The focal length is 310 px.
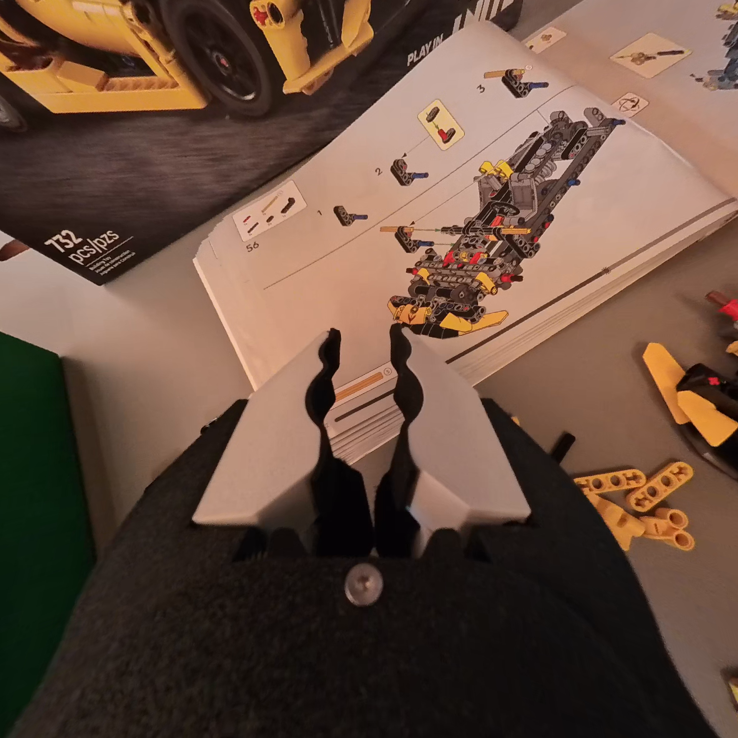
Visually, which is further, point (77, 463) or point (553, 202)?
point (77, 463)

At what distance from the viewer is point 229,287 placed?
218 mm

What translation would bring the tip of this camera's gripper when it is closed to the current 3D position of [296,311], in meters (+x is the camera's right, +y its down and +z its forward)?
(-0.047, -0.023, 0.049)

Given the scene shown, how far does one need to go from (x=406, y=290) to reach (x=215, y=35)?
6.59 inches

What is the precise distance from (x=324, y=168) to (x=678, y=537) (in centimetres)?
28.9

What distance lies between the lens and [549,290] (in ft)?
0.550

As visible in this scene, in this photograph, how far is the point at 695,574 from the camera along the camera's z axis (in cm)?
13.0

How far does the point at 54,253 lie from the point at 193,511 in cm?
24.6

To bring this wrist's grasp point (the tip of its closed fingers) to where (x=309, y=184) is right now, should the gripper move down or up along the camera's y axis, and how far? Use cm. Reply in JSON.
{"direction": "up", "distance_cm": 12.1}

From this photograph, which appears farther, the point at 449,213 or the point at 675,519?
the point at 449,213

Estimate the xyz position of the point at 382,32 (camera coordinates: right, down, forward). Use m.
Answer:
(0.009, -0.216, 0.199)

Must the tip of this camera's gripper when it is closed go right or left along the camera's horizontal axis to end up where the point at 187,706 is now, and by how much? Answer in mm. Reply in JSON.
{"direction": "left", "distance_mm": 22}

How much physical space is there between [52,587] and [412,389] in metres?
0.201

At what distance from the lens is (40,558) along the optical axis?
152 mm

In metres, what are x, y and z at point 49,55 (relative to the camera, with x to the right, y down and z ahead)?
(-0.147, -0.144, 0.142)

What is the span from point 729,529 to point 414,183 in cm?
23.9

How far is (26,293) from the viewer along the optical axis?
254mm

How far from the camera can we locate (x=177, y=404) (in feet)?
0.655

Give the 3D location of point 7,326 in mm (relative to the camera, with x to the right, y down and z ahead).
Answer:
(-288, -34, 247)

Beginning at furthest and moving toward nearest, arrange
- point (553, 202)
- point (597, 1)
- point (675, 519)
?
1. point (597, 1)
2. point (553, 202)
3. point (675, 519)

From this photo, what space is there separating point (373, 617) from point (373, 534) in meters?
0.121

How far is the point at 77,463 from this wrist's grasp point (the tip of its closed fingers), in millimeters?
206

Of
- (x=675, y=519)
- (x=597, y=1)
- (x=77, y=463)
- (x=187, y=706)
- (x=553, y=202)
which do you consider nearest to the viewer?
(x=187, y=706)

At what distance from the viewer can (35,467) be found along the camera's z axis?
17.1 cm

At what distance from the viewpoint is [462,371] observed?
171mm

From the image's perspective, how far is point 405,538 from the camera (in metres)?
0.154
